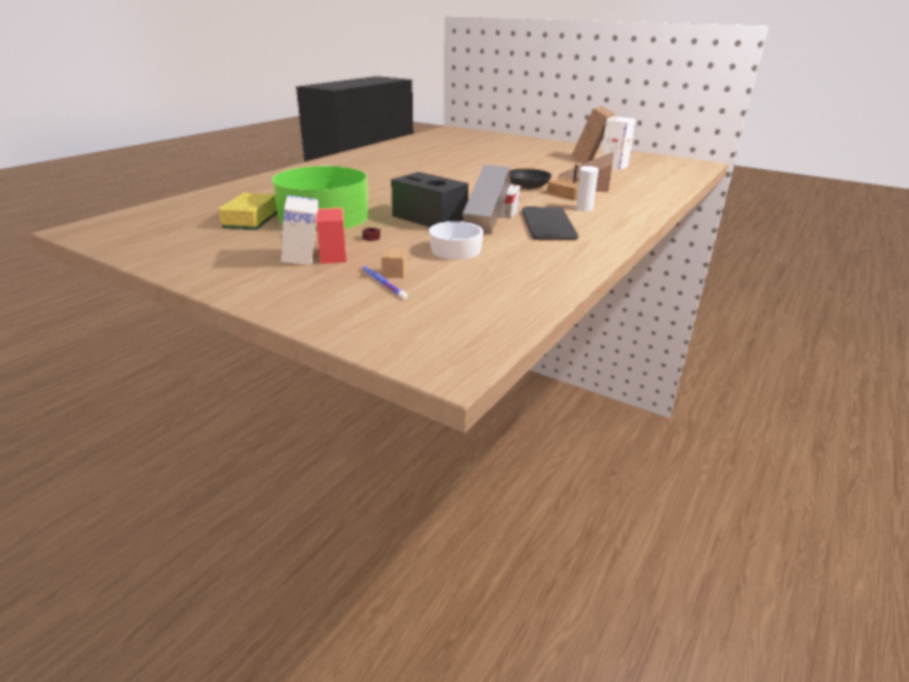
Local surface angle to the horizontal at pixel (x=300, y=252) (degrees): 90°
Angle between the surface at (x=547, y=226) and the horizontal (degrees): 0°
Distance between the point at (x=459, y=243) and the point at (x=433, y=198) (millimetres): 140 millimeters
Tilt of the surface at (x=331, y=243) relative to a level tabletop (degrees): 90°
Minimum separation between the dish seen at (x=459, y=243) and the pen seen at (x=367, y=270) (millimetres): 107 millimeters
